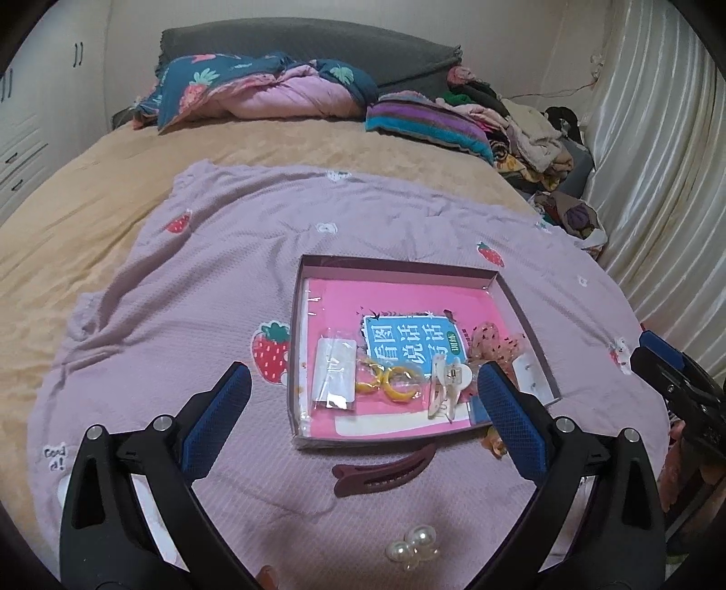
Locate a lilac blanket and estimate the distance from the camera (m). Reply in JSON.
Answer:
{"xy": [191, 318], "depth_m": 0.276}

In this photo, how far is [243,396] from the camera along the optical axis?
0.10 metres

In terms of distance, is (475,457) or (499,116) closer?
(475,457)

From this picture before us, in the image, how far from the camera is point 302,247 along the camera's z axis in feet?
1.30

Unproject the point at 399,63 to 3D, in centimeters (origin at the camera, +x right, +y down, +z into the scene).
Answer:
(25.9, -154.0, 143.8)

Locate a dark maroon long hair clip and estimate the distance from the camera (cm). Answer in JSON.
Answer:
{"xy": [384, 472], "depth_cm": 19.4}

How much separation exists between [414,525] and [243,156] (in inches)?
32.61

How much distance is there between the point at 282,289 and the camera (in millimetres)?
338

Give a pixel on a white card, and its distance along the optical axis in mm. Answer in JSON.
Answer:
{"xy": [334, 375], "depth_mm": 256}

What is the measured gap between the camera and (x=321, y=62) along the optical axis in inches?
37.56

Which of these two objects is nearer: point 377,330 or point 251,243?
point 377,330

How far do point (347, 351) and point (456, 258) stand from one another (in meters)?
0.28

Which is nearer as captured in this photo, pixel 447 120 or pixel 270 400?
pixel 270 400

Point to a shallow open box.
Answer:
(529, 318)

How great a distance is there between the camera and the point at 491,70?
148.2cm

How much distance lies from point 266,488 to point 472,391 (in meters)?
0.23

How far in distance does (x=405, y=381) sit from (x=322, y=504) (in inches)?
5.85

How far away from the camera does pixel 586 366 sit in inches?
13.31

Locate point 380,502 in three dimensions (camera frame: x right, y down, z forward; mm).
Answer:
(16, 187, 193)

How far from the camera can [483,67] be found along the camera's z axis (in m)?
1.47

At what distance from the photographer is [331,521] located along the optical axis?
174mm
